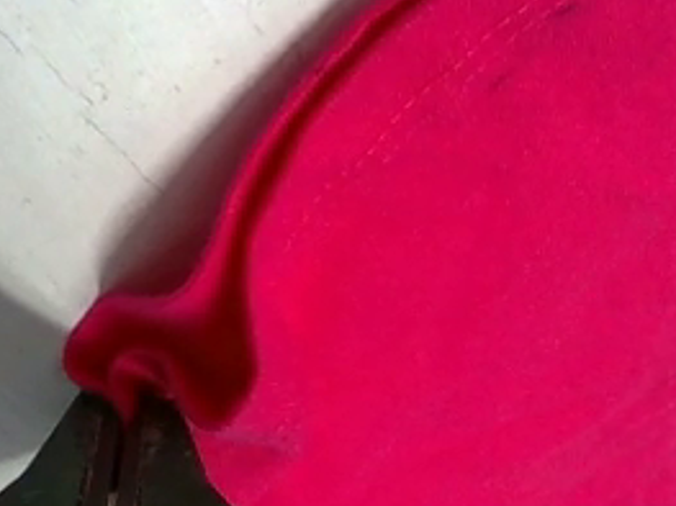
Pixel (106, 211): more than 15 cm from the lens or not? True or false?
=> False
